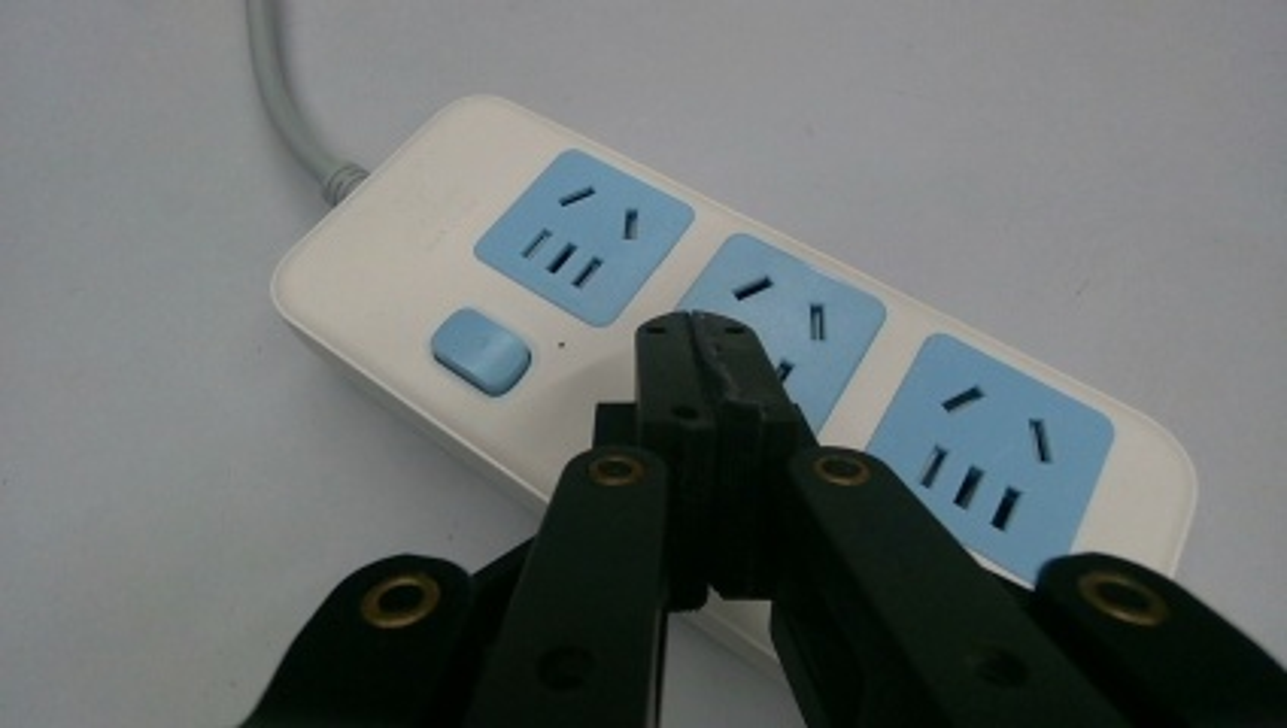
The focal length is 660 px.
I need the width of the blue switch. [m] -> 0.011
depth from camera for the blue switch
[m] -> 0.120
